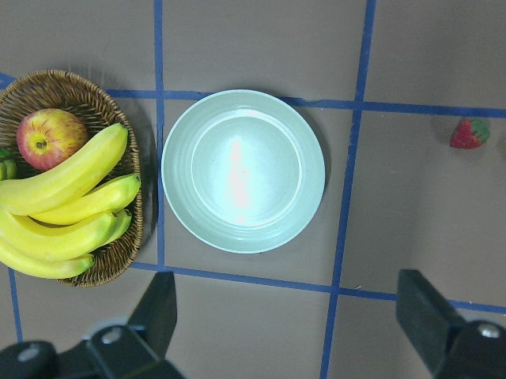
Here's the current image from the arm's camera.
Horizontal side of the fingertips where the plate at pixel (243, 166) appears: left
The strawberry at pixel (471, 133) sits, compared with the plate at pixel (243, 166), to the right in the photo.
